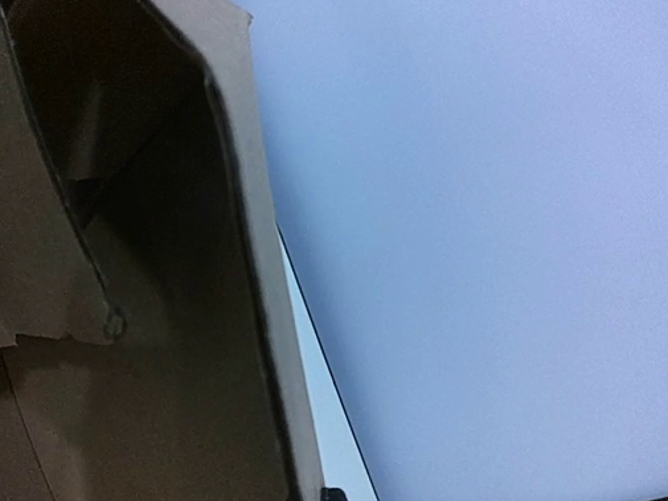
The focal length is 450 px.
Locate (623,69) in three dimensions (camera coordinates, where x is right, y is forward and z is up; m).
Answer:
(0.299, 0.378, 0.190)

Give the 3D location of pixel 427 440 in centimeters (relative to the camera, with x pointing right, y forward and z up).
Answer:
(13.3, 58.4, -26.4)

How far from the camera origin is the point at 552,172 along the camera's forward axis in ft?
1.429

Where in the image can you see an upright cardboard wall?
[169,394]

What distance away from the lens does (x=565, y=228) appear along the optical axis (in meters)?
0.449

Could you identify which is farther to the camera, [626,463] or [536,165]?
[626,463]

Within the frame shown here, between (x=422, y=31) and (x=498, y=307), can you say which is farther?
(x=498, y=307)

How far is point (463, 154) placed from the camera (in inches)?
18.00

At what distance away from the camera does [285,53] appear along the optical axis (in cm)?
47.3

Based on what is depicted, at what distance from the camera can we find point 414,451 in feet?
1.955

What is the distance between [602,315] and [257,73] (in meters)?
0.487

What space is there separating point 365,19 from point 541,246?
30.8 cm

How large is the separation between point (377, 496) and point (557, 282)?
1.327 ft

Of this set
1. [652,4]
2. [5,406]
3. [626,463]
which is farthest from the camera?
[626,463]

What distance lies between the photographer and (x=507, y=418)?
539mm

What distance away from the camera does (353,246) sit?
0.525 metres

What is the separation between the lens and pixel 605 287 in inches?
17.86

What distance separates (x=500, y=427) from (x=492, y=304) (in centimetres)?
18.3
